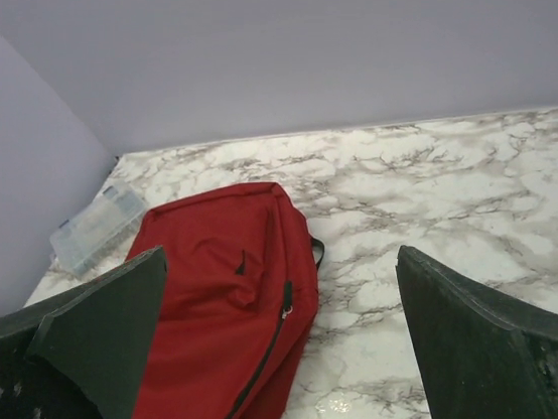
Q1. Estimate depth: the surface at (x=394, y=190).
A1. The camera is 67.6 cm from the surface at (x=394, y=190).

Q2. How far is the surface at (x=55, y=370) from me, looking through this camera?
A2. Estimated at 8.5 cm.

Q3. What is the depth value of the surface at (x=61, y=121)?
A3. I'd estimate 97.4 cm.

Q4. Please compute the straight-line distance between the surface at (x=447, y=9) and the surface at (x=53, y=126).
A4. Just about 88.3 cm.

